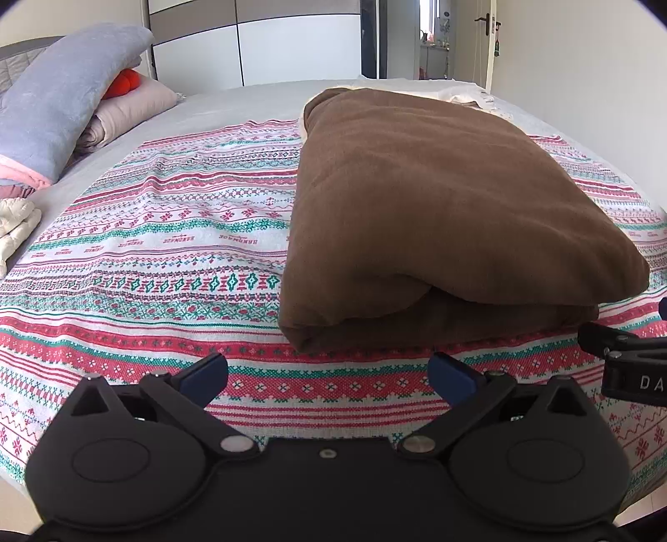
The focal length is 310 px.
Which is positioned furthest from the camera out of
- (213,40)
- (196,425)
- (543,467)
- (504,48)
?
(213,40)

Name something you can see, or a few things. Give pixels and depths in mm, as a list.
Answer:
- patterned bedspread (167, 234): 315 mm
- pink quilt (134, 104): 854 mm

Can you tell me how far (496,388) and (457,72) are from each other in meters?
2.911

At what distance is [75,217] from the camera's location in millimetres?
389

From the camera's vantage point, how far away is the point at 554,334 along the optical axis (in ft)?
0.628

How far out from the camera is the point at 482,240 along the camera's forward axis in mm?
152

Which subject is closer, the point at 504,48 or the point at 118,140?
the point at 118,140

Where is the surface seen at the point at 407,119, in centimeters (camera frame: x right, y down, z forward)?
(8.6, -17.5, 29.2)

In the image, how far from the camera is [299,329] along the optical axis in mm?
181

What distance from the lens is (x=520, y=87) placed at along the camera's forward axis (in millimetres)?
1403

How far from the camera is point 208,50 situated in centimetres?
167.6

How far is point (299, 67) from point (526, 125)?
5.669 feet

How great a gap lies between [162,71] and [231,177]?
2.321m

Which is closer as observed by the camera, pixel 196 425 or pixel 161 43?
pixel 196 425

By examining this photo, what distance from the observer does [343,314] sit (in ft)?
0.546

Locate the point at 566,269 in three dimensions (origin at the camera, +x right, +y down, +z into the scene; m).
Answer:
(0.147, -0.008, 0.149)

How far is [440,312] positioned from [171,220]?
1.029 ft

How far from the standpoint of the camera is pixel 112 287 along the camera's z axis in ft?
0.820
